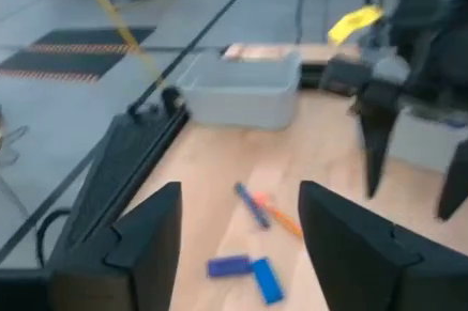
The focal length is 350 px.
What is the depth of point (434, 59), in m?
0.243
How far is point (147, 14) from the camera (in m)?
3.707
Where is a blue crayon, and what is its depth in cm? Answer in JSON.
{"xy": [270, 290], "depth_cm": 37.0}
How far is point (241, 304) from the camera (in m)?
0.369
